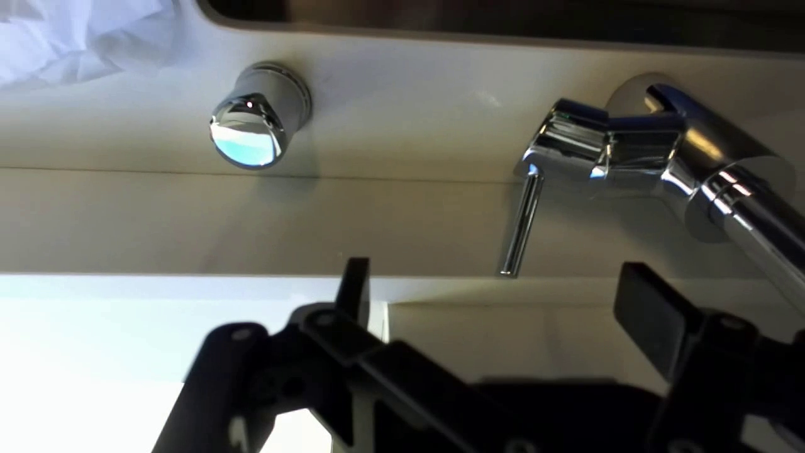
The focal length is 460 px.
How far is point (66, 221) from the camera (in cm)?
27.7
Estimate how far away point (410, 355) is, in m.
0.10
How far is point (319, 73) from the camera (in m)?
0.28
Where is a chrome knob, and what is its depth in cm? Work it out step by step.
Position in the image: (261, 114)
Edge pixels: (229, 94), (290, 139)
Size in pixels = √((290 − 229)² + (139 − 94)²) = 76 px
True size ≈ 3.8 cm
Depth = focal length × true size / size in pixels = 460 × 3.8 / 76 = 23.0 cm
